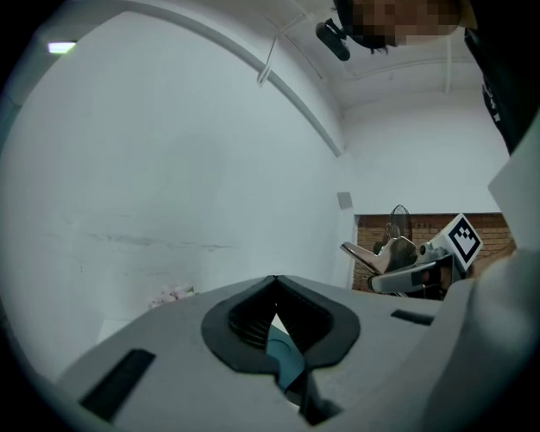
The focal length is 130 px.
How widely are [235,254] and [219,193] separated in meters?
0.266

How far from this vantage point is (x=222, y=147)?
496mm

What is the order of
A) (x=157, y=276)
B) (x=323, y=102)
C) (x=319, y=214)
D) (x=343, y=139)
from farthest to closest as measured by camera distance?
(x=343, y=139), (x=323, y=102), (x=319, y=214), (x=157, y=276)

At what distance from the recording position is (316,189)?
104.4cm

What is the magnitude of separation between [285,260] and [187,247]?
54.7 centimetres

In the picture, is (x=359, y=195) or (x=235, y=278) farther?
(x=359, y=195)

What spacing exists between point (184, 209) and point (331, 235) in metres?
1.308

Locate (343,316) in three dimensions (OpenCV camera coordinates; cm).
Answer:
(3.4, 4.7, 4.7)

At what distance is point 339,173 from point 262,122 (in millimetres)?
1237

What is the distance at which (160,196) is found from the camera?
0.351 m

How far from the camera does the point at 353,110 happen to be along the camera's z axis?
5.026 ft

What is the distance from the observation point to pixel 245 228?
57.9cm

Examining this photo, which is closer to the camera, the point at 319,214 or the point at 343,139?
the point at 319,214

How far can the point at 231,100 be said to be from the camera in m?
0.502

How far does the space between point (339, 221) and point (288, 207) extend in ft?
3.278

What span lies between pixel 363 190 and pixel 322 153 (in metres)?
0.711

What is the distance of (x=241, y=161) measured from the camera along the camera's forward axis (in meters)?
0.563

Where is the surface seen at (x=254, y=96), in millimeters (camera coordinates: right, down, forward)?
(-96, -701, 593)

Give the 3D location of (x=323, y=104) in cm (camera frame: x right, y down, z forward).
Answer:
(60.6, -127.7, 114.8)

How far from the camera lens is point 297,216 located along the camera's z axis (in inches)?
33.45

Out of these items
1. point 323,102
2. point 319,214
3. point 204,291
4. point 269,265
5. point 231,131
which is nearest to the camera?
point 204,291

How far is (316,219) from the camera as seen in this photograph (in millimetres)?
1035

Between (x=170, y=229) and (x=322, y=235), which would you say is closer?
(x=170, y=229)
